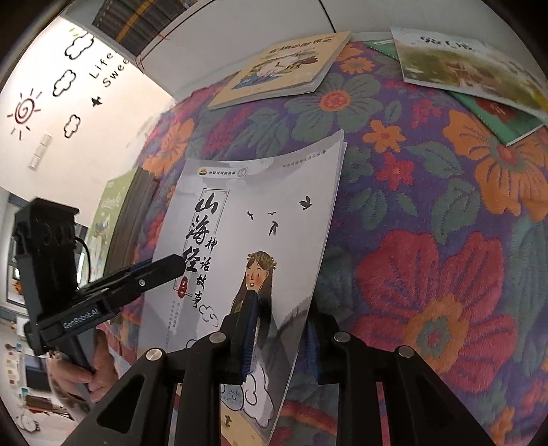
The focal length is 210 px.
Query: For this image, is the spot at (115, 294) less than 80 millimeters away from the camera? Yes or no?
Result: No.
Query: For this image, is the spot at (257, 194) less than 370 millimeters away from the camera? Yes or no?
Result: Yes.
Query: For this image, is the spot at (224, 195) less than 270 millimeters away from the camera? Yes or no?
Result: Yes.
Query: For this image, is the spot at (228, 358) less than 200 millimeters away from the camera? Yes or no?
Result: Yes.
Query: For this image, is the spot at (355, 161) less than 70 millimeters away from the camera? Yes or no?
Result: No.
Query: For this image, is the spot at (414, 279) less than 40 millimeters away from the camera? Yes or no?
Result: No.
